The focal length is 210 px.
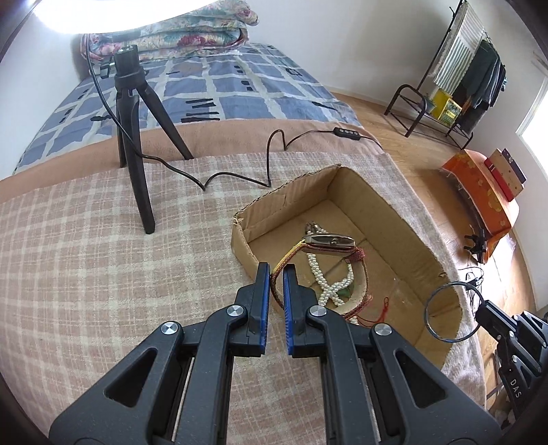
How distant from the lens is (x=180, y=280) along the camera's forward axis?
0.629 ft

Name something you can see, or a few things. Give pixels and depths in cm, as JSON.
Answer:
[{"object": "cardboard box", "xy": [346, 188], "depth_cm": 26.4}, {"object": "red-brown watch", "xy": [328, 242], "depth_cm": 11.5}]

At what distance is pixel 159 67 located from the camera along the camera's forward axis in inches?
21.14

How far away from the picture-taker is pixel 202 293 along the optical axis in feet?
0.626

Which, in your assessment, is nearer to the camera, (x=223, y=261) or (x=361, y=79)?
(x=223, y=261)

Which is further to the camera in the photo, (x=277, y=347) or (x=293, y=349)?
(x=277, y=347)

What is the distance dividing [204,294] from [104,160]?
270 mm

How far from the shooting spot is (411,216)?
319mm

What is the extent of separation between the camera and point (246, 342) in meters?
0.064

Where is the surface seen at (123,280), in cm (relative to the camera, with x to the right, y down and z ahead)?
(-15.9, 6.8, 17.4)

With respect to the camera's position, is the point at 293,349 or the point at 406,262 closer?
the point at 293,349

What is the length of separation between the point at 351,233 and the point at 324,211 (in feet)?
0.153

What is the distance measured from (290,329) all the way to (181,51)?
96.4 centimetres

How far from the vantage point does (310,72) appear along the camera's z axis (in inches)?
51.44

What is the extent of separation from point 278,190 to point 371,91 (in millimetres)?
1935

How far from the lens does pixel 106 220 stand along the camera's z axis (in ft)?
0.665

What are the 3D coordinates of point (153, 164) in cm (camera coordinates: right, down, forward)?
(-17.6, -7.5, 26.5)

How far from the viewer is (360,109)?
1413 mm
